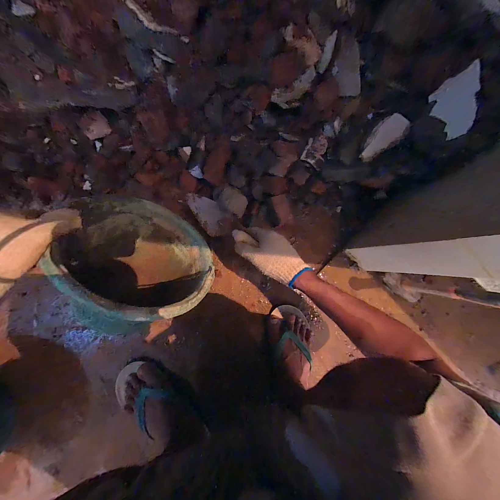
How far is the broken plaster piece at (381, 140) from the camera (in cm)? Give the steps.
Edges: (359, 157), (408, 120)
Actual span ≈ 14.2 cm
Span in pixels = √((408 − 359)² + (157 − 120)²) = 61 px
Focal length ≈ 210 px
Depth = focal length × actual span ÷ span in pixels = 210 × 14.2 ÷ 61 = 48.9 cm
